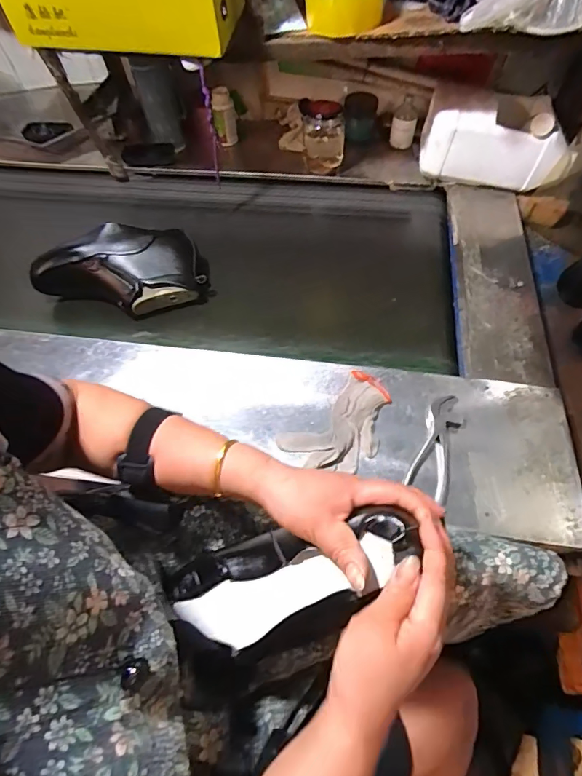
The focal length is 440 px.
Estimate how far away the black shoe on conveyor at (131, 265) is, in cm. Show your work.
Opposite edges: (30, 265), (210, 282)
Physical size across the line of sight ≈ 30.9 cm
Apparent size = √((210 - 30)² + (282 - 265)²) = 181 px
Depth = focal length · physical size / apparent size = 440 · 30.9 / 181 = 75.1 cm
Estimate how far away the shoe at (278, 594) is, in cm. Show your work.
Opposite edges: (177, 622), (418, 535)
Physical size across the line of sight ≈ 23.0 cm
Apparent size = √((418 - 177)² + (622 - 535)²) = 256 px
Depth = focal length · physical size / apparent size = 440 · 23.0 / 256 = 39.5 cm
